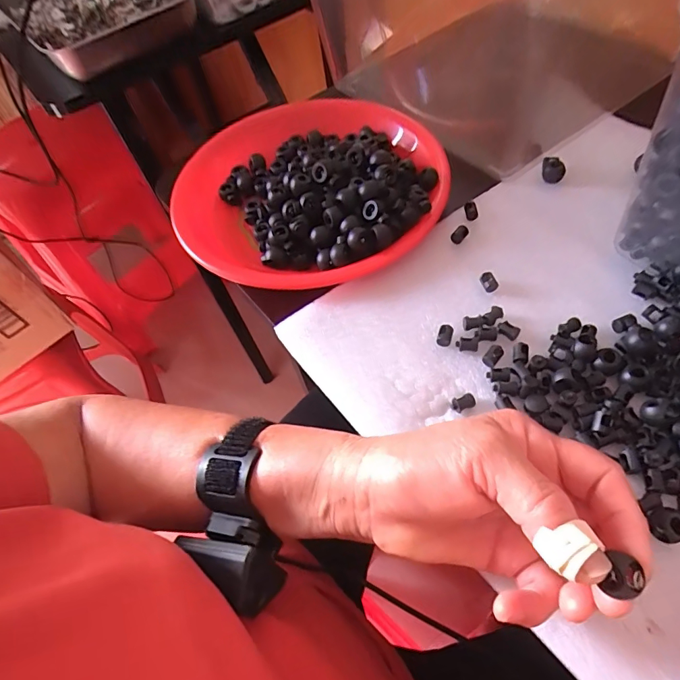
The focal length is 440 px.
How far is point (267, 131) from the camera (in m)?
0.35
